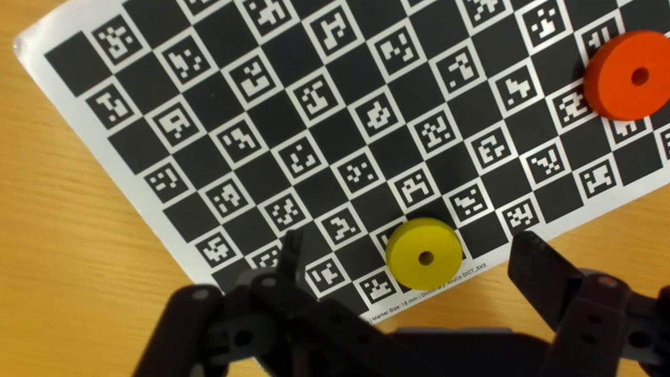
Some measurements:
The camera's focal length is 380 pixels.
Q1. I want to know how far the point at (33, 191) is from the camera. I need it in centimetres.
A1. 19.5

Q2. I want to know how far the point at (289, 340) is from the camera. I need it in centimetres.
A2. 9.8

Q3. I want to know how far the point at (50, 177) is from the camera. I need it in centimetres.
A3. 19.3

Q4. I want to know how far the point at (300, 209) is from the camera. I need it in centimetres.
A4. 18.6

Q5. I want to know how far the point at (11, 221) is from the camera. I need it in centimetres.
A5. 19.9

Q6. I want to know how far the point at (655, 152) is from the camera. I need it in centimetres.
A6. 18.3

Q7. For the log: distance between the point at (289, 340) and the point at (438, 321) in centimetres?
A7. 14.1

